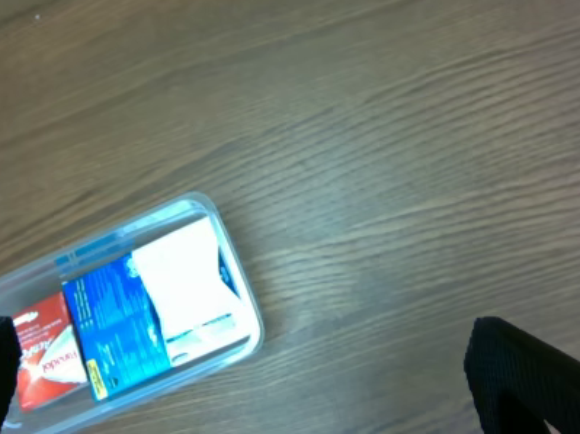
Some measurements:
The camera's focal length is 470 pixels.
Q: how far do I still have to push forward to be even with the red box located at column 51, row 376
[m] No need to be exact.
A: about 0.24 metres
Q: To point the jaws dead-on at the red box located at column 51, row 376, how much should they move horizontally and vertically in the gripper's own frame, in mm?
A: 172 millimetres left, 282 millimetres down
